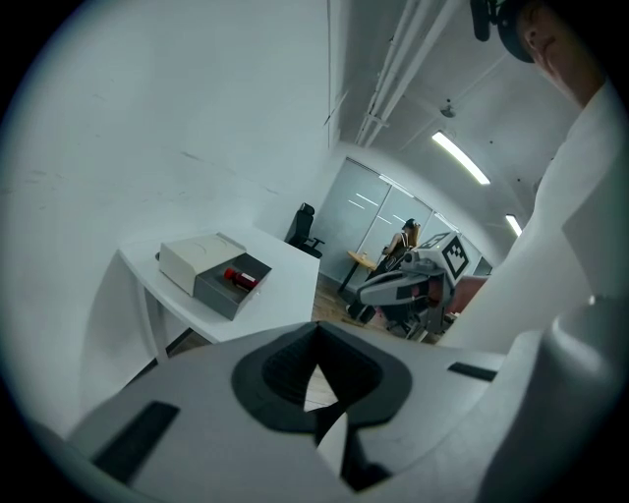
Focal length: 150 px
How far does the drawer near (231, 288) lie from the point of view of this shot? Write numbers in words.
Thirty-eight centimetres
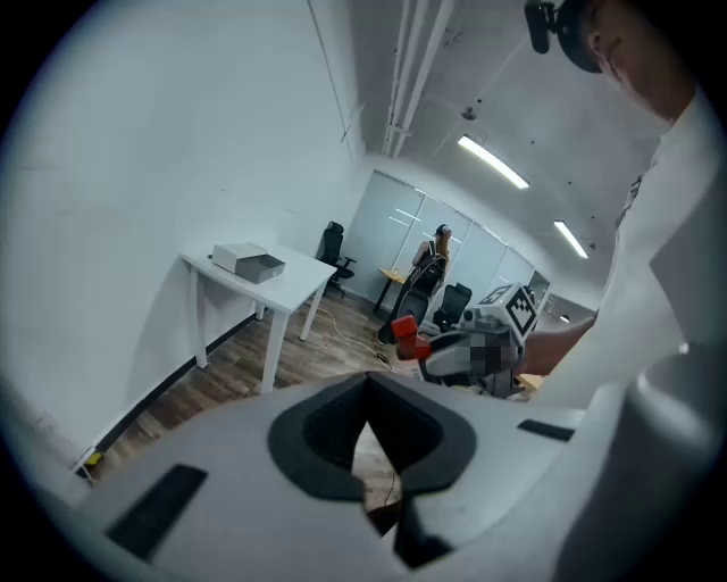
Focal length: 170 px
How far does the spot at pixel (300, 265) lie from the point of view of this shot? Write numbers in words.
One hundred four centimetres
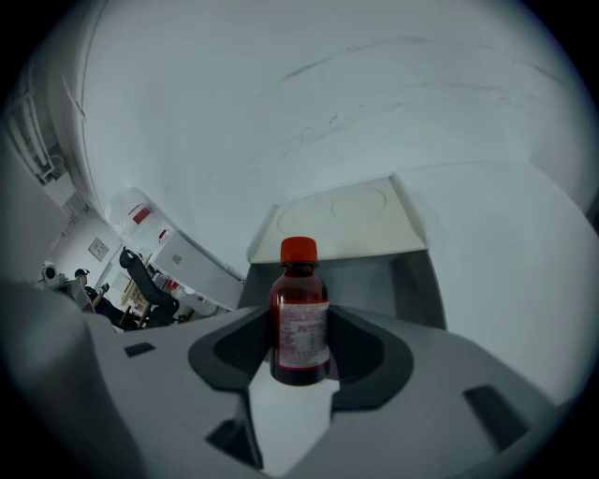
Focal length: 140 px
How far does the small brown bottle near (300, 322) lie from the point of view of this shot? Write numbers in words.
Nine centimetres
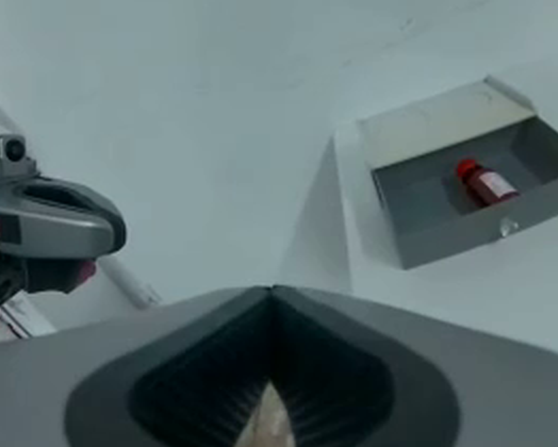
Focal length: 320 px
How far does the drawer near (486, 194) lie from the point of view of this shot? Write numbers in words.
Thirty-two centimetres
